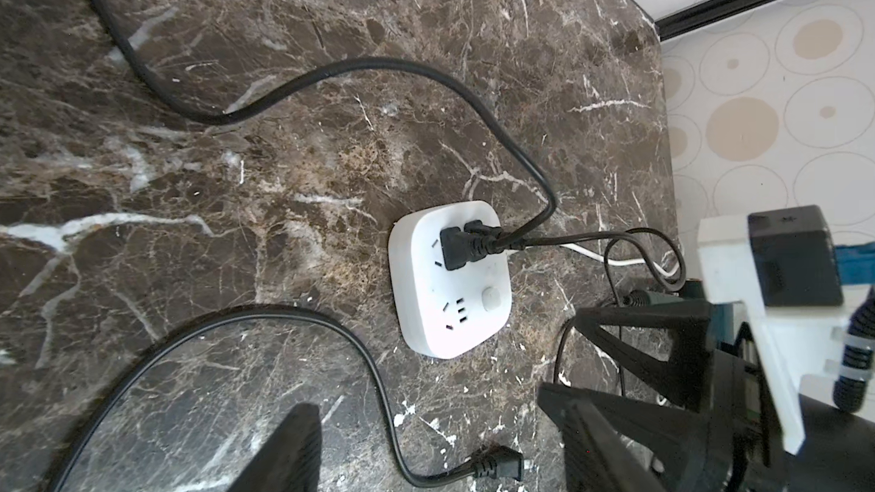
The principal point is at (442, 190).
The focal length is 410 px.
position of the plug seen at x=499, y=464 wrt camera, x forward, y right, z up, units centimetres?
(32.0, 4.7, -19.8)

